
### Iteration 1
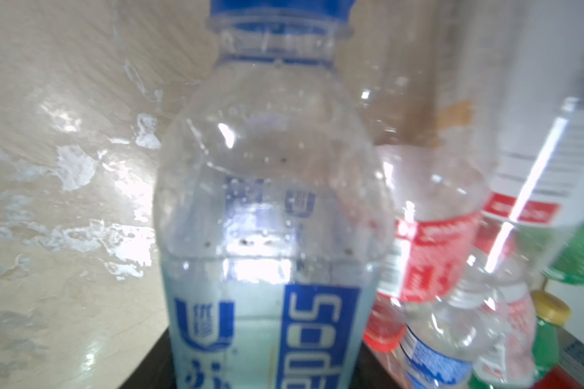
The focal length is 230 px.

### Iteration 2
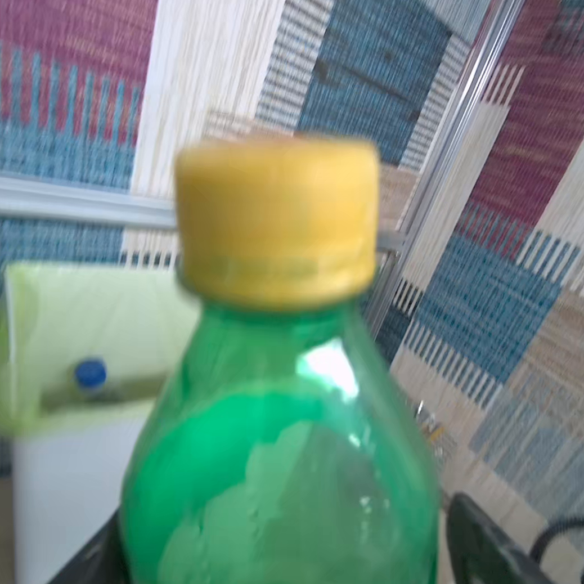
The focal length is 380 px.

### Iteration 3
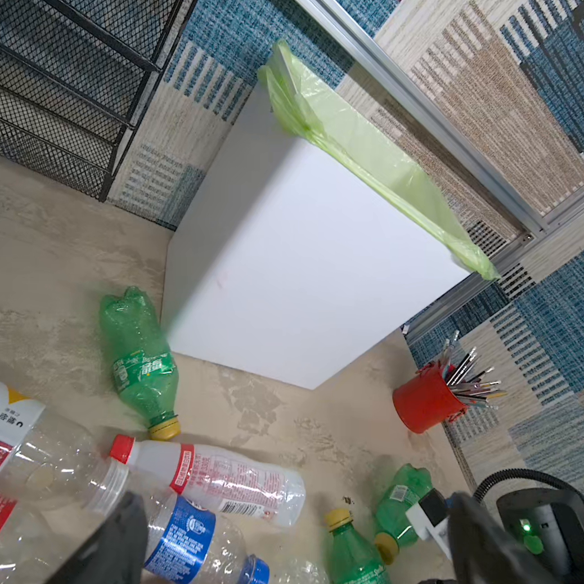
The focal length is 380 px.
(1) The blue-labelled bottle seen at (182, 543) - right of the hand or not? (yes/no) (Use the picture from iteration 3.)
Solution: No
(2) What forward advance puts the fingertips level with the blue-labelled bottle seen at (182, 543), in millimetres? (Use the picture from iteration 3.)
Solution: 136 millimeters
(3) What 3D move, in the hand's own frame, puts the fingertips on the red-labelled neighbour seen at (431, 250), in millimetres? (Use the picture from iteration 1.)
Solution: Right by 67 millimeters, up by 26 millimeters and forward by 4 millimeters
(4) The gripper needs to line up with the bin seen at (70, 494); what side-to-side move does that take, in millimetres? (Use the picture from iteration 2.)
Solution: Left by 160 millimeters
